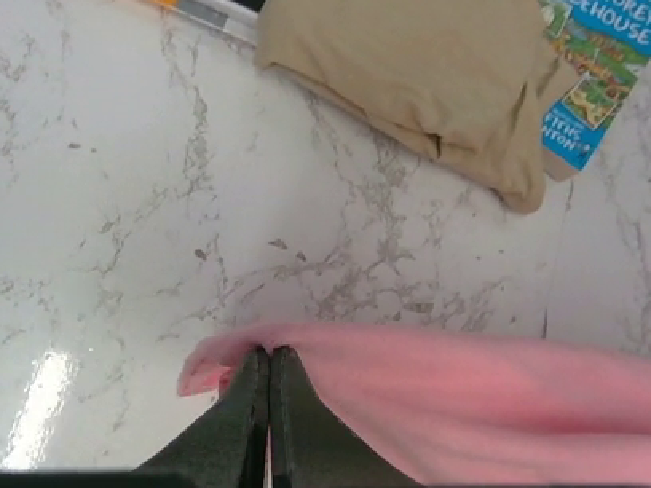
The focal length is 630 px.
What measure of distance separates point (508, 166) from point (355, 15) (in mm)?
171

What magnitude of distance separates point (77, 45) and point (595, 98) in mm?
443

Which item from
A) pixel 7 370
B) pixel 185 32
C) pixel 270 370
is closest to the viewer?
pixel 270 370

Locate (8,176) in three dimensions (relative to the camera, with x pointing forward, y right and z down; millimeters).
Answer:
(445, -233, -50)

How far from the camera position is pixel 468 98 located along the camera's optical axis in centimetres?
49.4

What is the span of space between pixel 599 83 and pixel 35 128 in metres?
0.481

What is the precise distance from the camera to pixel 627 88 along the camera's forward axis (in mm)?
589

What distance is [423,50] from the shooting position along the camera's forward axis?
0.491m

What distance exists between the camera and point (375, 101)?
0.474 metres

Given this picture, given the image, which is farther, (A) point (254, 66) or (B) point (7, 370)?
(A) point (254, 66)

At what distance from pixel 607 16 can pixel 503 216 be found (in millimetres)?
217

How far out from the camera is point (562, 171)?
56.6 cm

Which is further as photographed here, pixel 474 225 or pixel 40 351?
pixel 474 225

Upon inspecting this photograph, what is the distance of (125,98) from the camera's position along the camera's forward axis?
1.587ft

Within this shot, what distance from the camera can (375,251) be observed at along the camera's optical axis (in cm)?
51.7

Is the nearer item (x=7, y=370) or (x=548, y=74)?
(x=7, y=370)

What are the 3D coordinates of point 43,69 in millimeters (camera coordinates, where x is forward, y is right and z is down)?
(470, -215, -134)

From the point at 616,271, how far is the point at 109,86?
1.524 feet

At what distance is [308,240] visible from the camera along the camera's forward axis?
502mm

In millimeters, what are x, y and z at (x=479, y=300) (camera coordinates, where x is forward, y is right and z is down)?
(534, 128, 48)

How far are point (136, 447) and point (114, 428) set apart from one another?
2.1 centimetres

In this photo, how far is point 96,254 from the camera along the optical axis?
1.482ft

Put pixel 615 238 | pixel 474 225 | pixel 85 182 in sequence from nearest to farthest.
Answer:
pixel 85 182
pixel 474 225
pixel 615 238
